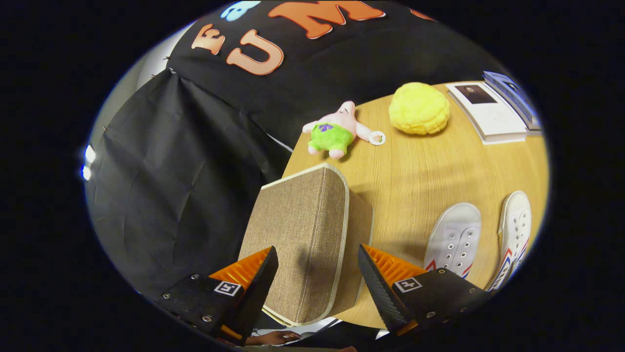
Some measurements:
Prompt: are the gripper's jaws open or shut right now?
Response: the jaws are open, with a wide gap between them.

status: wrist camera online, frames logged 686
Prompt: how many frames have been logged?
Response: 686 frames

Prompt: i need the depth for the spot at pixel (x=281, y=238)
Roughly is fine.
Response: 0.21 m.

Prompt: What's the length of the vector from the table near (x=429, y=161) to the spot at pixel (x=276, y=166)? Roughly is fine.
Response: 0.97 m.

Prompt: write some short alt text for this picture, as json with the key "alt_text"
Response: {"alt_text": "fisheye view past two black and orange gripper jaws of a wooden table with a brown fabric-covered box, a plush toy, a yellow lumpy object, white shoes and books"}

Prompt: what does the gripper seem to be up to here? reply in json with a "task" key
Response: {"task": "seems to be reaching toward the items on the table, maybe to handle the one right in front of it"}

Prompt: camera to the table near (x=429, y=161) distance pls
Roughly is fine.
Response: 0.30 m.

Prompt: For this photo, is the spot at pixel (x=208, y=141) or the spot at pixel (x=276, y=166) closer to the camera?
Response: The spot at pixel (x=208, y=141).

